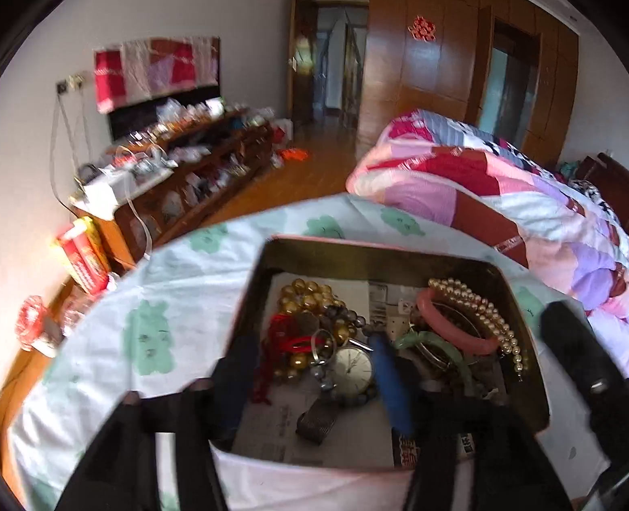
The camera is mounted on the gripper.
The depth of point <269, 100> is 2212 mm.
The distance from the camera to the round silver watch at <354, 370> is 131 mm.
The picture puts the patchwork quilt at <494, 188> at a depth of 520 mm.
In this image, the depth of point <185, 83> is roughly 1068 mm.
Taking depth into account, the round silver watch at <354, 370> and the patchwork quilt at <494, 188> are 649 mm apart.
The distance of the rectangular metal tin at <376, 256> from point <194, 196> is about 1269 mm.
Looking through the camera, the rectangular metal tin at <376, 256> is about 188 mm away.
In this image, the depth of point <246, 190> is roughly 1588 mm.
